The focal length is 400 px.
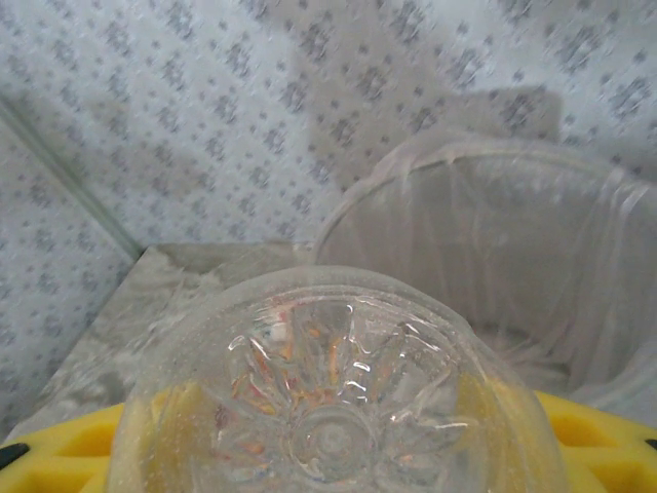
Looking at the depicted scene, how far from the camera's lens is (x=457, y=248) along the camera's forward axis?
444 millimetres

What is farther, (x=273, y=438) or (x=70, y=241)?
(x=70, y=241)

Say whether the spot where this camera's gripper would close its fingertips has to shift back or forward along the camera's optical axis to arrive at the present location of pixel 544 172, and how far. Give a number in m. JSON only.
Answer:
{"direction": "forward", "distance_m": 0.248}

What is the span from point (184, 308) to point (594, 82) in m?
0.73

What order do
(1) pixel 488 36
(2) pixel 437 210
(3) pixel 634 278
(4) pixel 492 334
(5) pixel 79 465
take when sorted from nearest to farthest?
1. (5) pixel 79 465
2. (3) pixel 634 278
3. (2) pixel 437 210
4. (1) pixel 488 36
5. (4) pixel 492 334

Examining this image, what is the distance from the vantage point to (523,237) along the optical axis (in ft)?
1.32

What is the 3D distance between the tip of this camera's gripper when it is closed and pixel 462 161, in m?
0.33

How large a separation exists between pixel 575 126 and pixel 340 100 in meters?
0.30

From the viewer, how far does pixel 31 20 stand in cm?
58.5

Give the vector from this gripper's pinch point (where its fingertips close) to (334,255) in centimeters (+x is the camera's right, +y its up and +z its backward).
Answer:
(0.3, 2.8, -26.5)

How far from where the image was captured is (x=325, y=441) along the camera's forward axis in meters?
0.07

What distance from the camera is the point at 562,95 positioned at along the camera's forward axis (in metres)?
0.47

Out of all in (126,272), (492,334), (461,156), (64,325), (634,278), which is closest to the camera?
(634,278)

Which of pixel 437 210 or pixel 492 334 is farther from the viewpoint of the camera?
pixel 492 334

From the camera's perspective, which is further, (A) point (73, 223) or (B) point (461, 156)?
(A) point (73, 223)

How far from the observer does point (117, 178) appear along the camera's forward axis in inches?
31.66

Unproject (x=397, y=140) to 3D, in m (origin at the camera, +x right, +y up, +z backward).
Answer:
(0.097, 0.152, -0.570)

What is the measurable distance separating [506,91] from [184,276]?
672mm

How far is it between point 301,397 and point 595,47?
51.0cm

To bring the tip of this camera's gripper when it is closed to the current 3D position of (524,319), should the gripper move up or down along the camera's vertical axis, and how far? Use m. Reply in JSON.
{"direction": "down", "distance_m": 0.055}

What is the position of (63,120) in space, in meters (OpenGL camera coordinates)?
(-0.486, 0.230, -0.723)

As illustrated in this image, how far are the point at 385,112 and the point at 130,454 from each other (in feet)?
1.77

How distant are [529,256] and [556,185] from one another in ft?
0.32

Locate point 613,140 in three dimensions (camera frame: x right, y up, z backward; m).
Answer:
(0.349, 0.131, -0.488)

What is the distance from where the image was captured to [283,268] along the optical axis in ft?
2.49

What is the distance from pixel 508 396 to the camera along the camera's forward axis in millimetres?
74

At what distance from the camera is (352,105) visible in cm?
54.8
